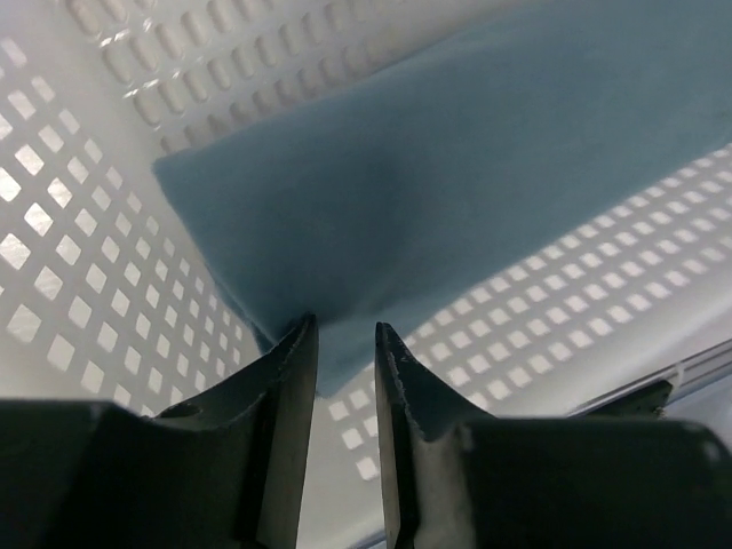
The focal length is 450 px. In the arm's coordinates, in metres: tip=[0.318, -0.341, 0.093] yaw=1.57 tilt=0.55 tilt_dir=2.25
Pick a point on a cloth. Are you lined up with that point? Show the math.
Cloth: pixel (357, 208)
Spot straight below the gripper: (338, 318)
Gap right in the picture ≈ 0.006 m
Gap up in the picture ≈ 0.041 m
Picture right, in the arm's axes = (cos(yaw), sin(yaw)) = (cos(1.57), sin(1.57)) = (0.001, 1.000)
Picture up, in the arm's axes = (-sin(yaw), cos(yaw)) = (-1.000, 0.001)
Move = gap right × picture right + gap up × picture up = 0.006 × (0.001, 1.000) + 0.041 × (-1.000, 0.001) = (-0.041, 0.006) m
Goal = tip + move = (0.318, -0.341) + (-0.041, 0.006) = (0.277, -0.335) m
Distance to move = √((-0.041)² + 0.006²) = 0.041 m
Lined up (within 0.02 m)? 0.041 ≥ 0.02, so no
